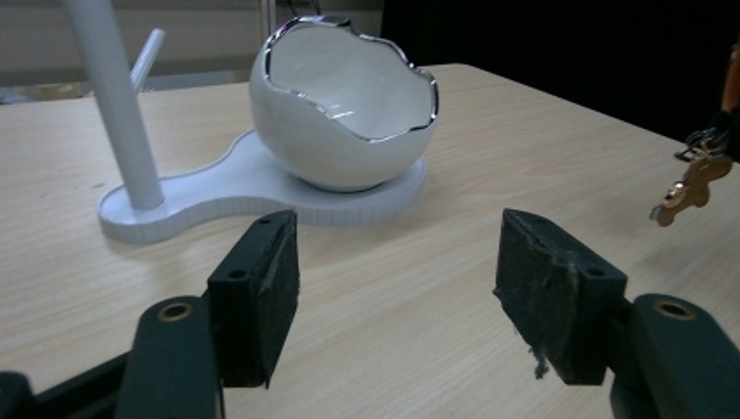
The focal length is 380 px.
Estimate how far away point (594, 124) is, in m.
0.512
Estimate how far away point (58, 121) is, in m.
0.364
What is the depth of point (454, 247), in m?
0.265
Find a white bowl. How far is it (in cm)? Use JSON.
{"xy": [346, 102], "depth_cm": 32.4}
